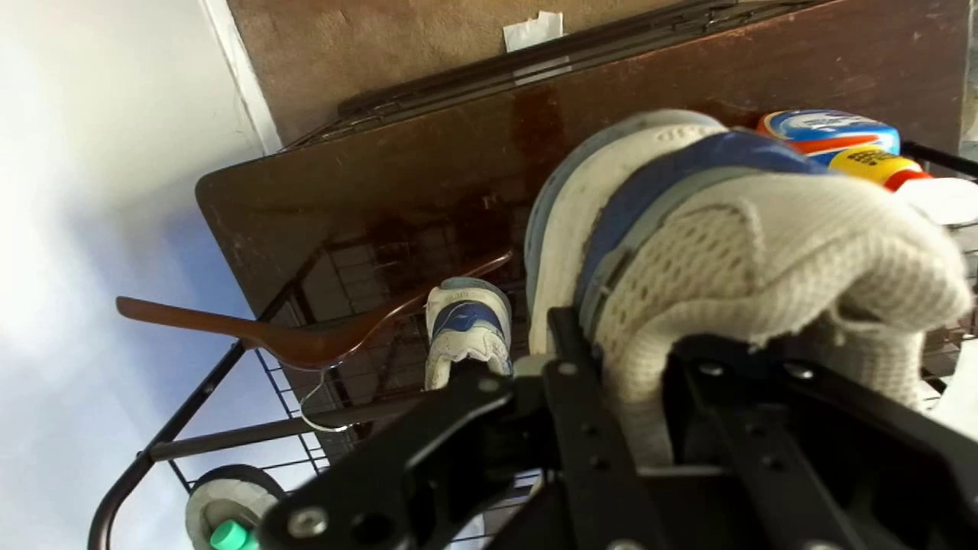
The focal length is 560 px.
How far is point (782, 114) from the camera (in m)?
0.624
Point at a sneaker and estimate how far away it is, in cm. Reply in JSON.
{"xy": [470, 312], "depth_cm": 52.1}
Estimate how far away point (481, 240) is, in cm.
72.2
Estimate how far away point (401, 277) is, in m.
0.746
